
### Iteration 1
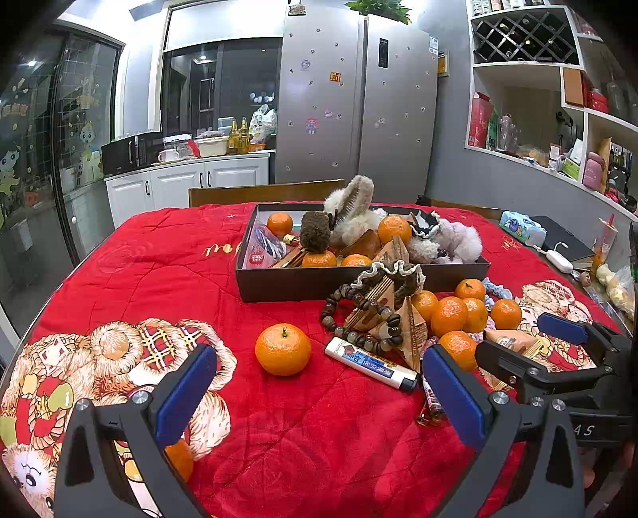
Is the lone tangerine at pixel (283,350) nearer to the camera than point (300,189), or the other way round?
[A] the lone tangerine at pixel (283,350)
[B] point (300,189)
A

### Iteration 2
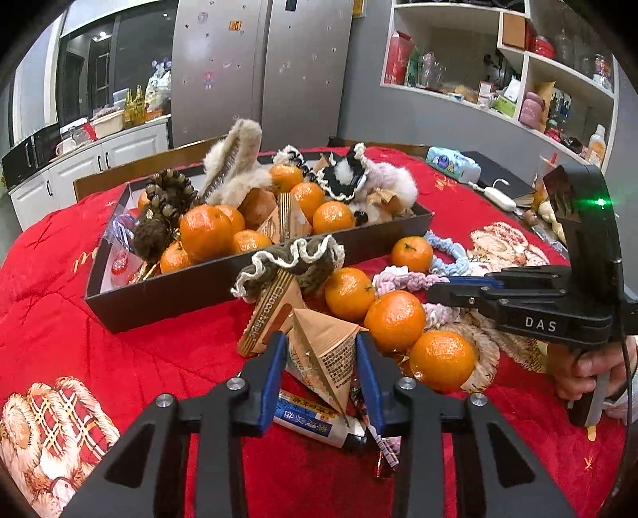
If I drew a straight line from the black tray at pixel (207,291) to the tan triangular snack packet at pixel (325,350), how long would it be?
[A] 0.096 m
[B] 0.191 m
A
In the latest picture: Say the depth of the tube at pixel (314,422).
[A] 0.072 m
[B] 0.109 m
B
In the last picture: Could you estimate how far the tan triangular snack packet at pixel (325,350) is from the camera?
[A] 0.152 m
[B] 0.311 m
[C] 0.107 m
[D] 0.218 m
C
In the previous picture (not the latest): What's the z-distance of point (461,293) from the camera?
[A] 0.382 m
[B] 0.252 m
B
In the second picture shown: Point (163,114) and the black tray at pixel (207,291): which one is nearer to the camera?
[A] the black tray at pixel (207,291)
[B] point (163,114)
A
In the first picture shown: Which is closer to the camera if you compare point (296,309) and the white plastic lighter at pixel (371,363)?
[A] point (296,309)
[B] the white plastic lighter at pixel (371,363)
B
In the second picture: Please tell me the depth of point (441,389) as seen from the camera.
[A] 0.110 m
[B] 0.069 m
A
